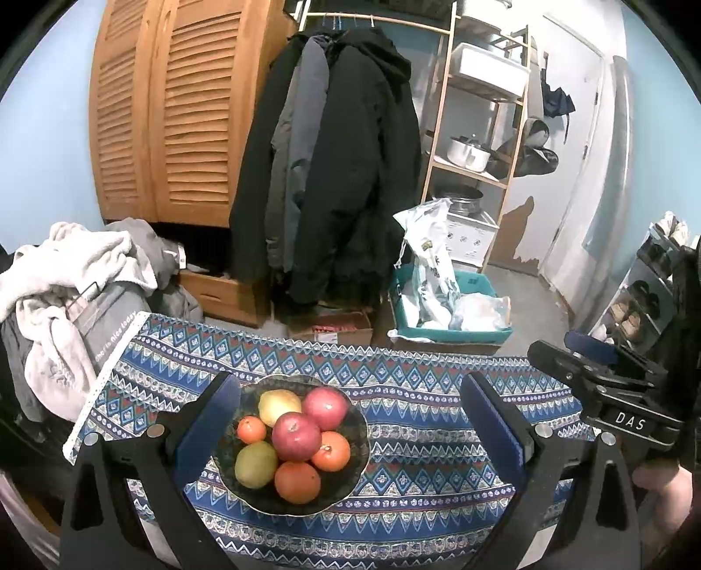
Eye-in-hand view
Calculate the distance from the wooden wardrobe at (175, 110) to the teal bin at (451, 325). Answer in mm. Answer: 1028 millimetres
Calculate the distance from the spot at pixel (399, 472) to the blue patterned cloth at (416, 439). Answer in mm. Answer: 76 millimetres
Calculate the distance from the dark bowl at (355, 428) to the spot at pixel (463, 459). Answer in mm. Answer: 215 millimetres
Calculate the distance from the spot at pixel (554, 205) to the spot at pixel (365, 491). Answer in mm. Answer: 2029 millimetres
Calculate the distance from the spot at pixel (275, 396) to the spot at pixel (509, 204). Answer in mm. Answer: 1795 millimetres
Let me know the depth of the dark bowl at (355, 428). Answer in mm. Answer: 388 millimetres
